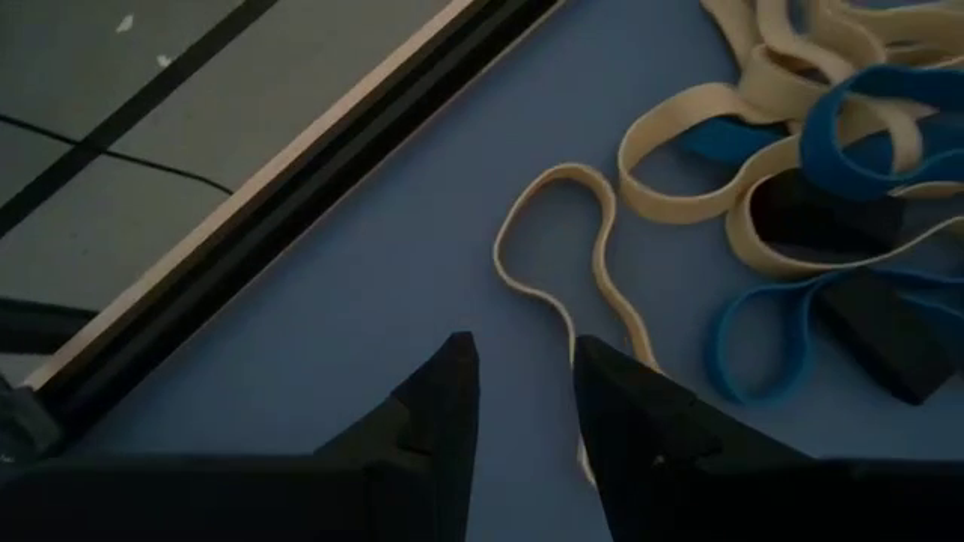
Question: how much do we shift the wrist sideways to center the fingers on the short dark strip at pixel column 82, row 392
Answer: left by 0.189 metres

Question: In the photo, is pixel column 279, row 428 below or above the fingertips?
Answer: below

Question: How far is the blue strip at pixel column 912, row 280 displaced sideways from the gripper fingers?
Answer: right by 0.161 metres

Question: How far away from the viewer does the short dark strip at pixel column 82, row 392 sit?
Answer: 0.213 metres

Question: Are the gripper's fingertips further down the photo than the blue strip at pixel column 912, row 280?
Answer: yes

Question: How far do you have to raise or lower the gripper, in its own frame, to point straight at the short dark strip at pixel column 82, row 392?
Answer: down by 0.066 metres

